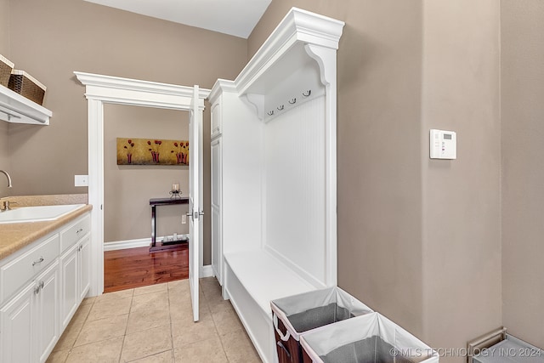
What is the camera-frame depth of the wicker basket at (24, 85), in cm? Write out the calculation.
Opposite edges: (10, 76), (45, 95)
Actual size across the view ≈ 32.5 cm
Size in pixels = √((45 − 10)² + (95 − 76)²) = 40 px
Focal length ≈ 250 px
Distance from the camera = focal length × actual size ÷ size in pixels = 250 × 32.5 ÷ 40 = 203.1 cm
